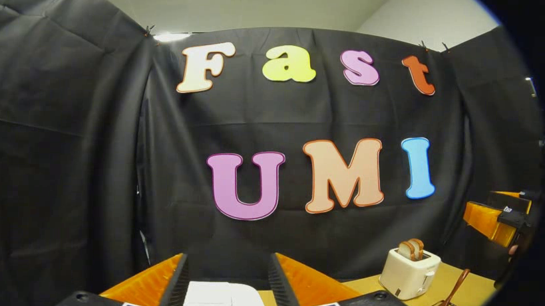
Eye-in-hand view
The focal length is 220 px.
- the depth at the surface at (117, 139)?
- 63 cm.
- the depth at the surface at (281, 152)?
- 78 cm.
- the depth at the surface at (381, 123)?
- 81 cm.
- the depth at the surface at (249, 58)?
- 91 cm.
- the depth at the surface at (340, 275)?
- 69 cm.
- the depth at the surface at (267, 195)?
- 74 cm.
